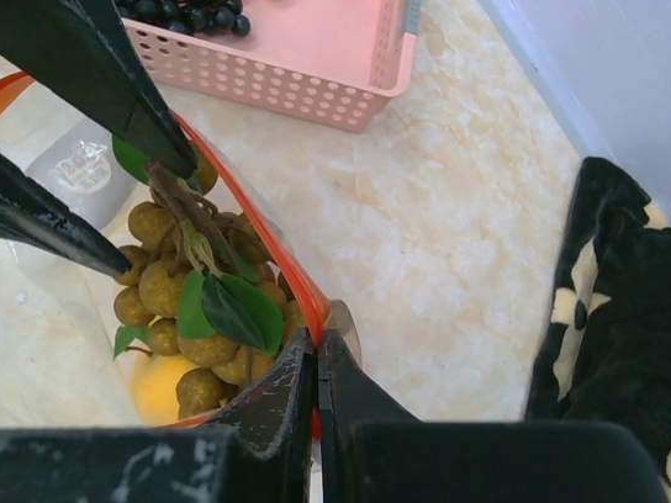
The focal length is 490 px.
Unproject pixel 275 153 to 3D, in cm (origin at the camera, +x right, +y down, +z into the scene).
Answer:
(-5.4, -8.9, 44.2)

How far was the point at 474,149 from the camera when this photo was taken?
49.7cm

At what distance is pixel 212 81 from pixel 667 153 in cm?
45.1

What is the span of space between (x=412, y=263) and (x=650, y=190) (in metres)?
0.291

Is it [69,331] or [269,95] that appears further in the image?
[269,95]

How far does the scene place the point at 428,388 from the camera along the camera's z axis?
42.5 cm

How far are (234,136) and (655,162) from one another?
0.432 m

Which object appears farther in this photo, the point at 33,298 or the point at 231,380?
the point at 33,298

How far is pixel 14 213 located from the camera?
115 mm

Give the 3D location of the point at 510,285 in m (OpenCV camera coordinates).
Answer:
(0.170, 0.033, 0.470)

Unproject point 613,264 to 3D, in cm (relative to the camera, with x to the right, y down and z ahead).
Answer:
(26.6, 1.2, 46.1)

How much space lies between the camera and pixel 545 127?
0.528 metres

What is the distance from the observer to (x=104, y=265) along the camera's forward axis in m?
0.137

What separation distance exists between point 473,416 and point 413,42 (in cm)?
32.8

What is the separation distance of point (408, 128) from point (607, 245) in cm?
23.5

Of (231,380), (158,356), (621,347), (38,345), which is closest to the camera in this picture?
(231,380)

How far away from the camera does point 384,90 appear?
388 millimetres

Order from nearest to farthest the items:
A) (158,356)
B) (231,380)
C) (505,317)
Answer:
(231,380)
(158,356)
(505,317)

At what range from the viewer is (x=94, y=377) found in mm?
361

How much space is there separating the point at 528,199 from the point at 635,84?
153 mm

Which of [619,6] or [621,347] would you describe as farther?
[619,6]

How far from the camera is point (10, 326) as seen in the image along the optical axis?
0.355 m

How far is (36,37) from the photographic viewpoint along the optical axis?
12.5 cm
